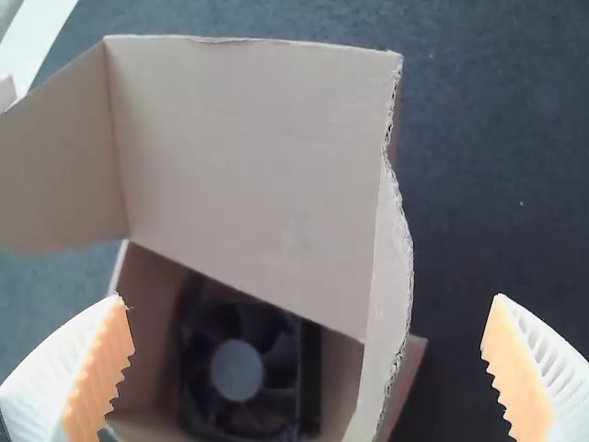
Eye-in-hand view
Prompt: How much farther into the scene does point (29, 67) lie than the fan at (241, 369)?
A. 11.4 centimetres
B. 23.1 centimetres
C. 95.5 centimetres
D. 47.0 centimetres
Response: B. 23.1 centimetres

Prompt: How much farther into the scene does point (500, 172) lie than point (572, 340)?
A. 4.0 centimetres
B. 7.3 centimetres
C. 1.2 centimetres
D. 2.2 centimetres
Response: A. 4.0 centimetres

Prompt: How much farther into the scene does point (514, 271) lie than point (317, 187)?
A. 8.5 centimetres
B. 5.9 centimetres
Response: A. 8.5 centimetres

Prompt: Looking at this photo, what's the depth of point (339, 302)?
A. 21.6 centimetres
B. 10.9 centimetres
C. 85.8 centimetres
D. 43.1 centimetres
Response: A. 21.6 centimetres

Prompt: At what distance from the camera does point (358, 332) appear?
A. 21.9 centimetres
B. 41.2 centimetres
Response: A. 21.9 centimetres

